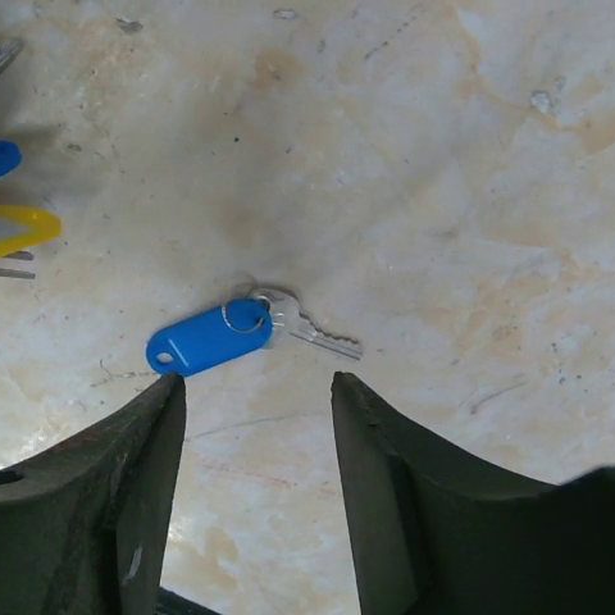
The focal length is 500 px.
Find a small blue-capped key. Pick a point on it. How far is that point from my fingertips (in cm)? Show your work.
Where the fingertips would meet: at (261, 380), depth ≈ 14.9 cm
Small blue-capped key: at (232, 329), depth ≈ 17.9 cm
Forward = object depth - fingertip depth = 17.9 - 14.9 = 3.0 cm
Right of the fingertips ≈ -1.1 cm
Down from the fingertips ≈ -1.4 cm
Distance = √(forward² + right² + down²) = √(3.0² + (-1.1)² + (-1.4)²) = 3.5 cm
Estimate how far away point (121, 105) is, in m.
0.14
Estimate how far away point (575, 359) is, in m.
0.21
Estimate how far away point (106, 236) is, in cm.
16.3
